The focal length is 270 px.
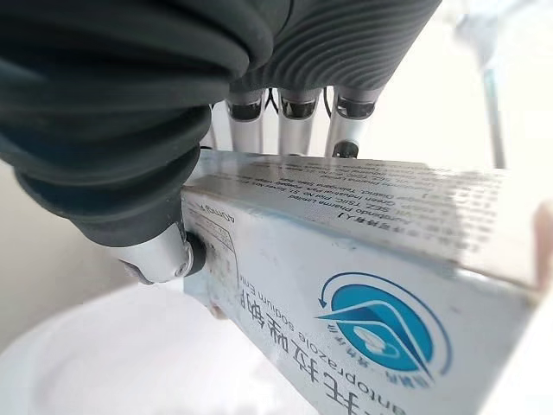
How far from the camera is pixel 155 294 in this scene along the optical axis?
41.2 cm

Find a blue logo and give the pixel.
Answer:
[363,285]

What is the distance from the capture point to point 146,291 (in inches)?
15.84
